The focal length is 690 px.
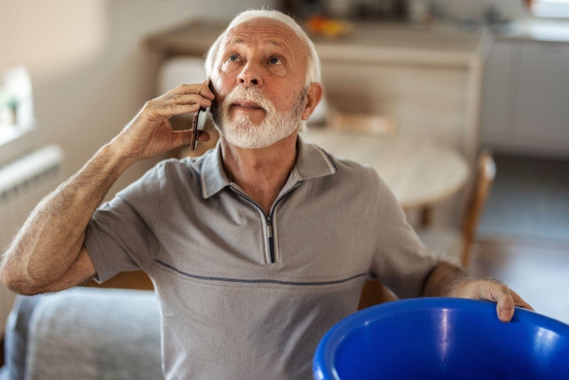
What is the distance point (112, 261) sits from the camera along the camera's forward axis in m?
1.40

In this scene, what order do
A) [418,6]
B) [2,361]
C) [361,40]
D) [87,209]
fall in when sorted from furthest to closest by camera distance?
[418,6] > [361,40] > [2,361] > [87,209]

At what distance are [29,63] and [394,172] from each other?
1647 mm

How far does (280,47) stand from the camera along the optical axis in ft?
4.84

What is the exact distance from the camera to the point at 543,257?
4.05 m

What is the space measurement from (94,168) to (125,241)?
6.4 inches

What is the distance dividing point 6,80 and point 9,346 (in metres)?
1.43

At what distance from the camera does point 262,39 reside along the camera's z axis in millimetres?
1475

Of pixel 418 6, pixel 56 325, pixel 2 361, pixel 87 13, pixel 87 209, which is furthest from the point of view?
pixel 418 6

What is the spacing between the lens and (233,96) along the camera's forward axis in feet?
4.59

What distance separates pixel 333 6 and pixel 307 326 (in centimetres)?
538

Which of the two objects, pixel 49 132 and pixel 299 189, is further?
pixel 49 132

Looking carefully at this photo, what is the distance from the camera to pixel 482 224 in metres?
4.49

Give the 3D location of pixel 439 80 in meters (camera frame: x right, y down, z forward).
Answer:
(0.88, -0.62, 3.97)

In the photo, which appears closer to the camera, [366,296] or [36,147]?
[366,296]

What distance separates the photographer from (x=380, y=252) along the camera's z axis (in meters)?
1.49

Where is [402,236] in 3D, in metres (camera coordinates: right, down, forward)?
(0.25, 0.10, 1.49)

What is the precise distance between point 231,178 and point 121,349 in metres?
0.73

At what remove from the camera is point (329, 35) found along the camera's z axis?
4252mm

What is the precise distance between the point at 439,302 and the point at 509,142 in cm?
487

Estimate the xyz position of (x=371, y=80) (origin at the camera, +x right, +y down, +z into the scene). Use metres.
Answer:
(0.51, -0.65, 4.12)

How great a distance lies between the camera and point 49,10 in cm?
312
